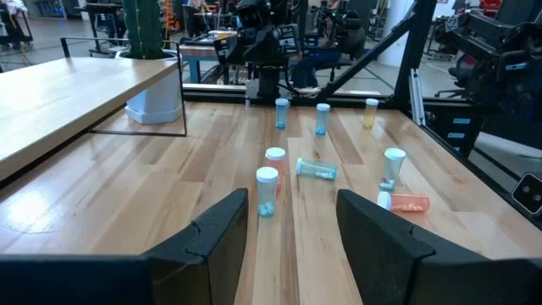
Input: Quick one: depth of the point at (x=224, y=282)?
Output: 6.9 cm
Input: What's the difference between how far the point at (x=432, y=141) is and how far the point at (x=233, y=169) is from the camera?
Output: 12.8 cm
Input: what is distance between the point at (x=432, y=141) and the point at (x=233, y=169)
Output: 42.7 cm
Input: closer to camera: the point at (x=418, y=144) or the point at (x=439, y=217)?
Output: The point at (x=439, y=217)
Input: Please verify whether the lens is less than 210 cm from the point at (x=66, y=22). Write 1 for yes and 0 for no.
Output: 0
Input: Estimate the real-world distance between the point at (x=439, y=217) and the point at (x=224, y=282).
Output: 38.2 cm
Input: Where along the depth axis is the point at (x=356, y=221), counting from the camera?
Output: 8.8 cm
